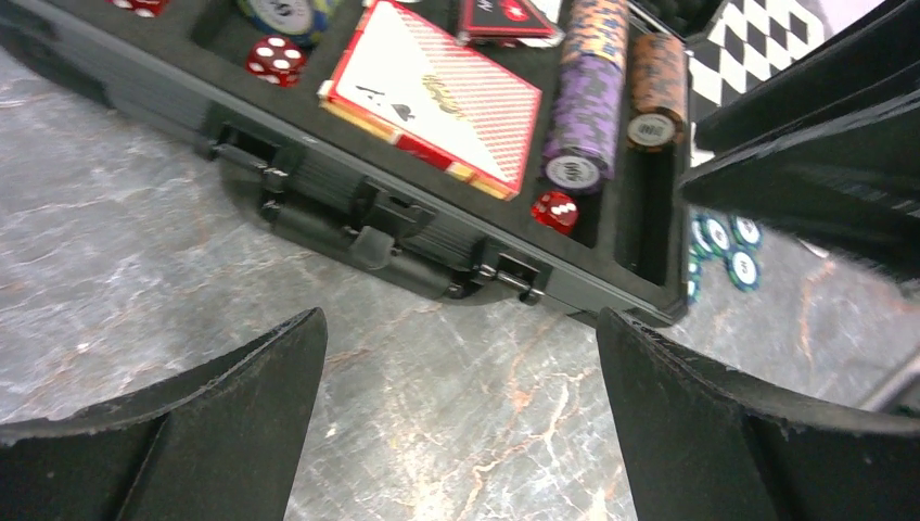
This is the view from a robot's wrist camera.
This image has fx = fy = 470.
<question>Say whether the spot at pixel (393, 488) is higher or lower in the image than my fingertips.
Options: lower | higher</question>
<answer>lower</answer>
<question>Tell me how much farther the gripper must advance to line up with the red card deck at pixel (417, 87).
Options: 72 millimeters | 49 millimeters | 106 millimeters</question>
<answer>106 millimeters</answer>
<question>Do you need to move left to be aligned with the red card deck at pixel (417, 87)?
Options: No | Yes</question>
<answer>Yes</answer>
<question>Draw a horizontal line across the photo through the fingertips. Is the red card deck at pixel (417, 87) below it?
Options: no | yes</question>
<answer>no</answer>
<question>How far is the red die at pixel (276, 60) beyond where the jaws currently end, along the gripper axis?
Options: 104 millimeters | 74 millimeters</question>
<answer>104 millimeters</answer>
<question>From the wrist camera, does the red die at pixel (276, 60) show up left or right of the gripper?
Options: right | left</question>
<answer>left</answer>
